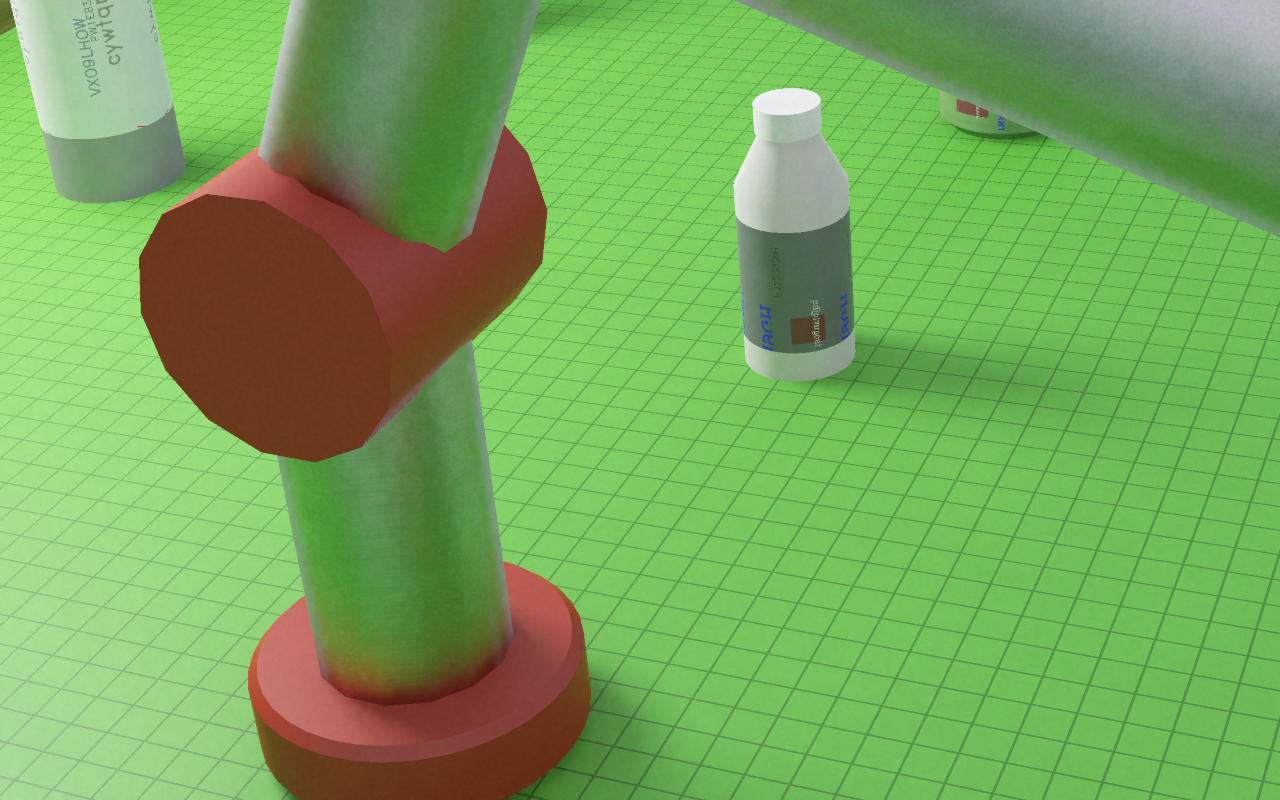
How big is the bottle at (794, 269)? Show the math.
Actual span ~ 13.4 cm
Endpoints: (786, 88), (800, 380)
Span in pixels = sqrt((800 - 786)**2 + (380 - 88)**2) = 292 px
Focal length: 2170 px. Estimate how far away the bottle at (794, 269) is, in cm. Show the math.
Depth = focal length * actual span / span in pixels = 2170 * 13.4 / 292 = 99.6 cm
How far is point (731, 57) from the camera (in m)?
1.35
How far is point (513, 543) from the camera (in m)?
0.91
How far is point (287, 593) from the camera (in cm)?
88.9
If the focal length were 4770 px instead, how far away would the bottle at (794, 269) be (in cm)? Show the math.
Depth = focal length * actual span / span in pixels = 4770 * 13.4 / 292 = 218.9 cm
